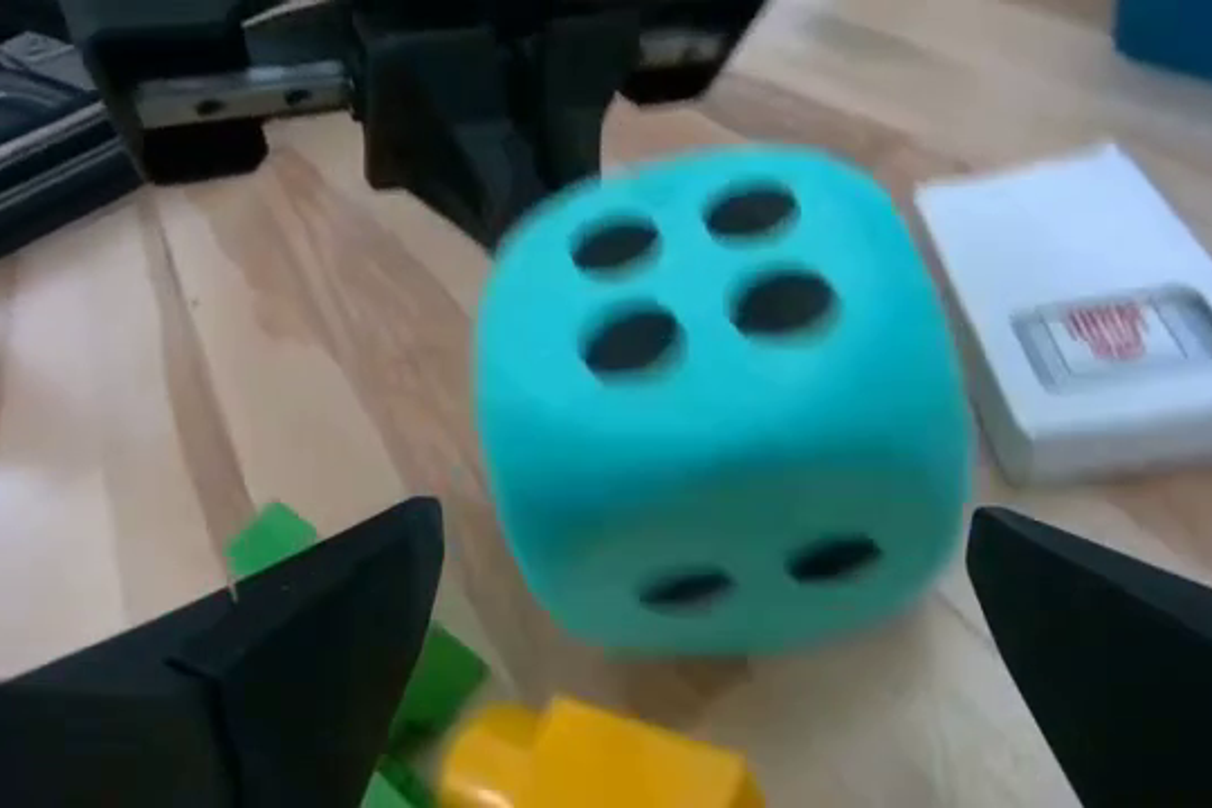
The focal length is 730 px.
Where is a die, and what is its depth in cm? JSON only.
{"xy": [721, 414], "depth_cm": 9.7}
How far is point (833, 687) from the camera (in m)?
0.16
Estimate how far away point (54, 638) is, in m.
0.21
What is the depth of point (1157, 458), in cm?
16.5
